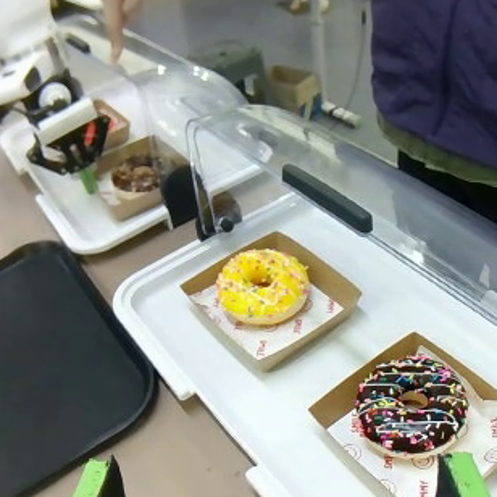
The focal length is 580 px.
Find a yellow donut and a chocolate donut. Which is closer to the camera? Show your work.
Yellow donut: at (263, 284), depth ≈ 60.0 cm
Chocolate donut: at (410, 405), depth ≈ 46.5 cm
Compare the depths: 46.5 < 60.0
Closer: chocolate donut
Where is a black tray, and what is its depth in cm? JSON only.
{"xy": [20, 368], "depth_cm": 56.8}
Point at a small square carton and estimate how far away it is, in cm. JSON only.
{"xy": [325, 279], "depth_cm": 60.4}
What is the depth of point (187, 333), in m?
0.583
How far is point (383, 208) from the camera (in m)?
0.413
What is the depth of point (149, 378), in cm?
54.2
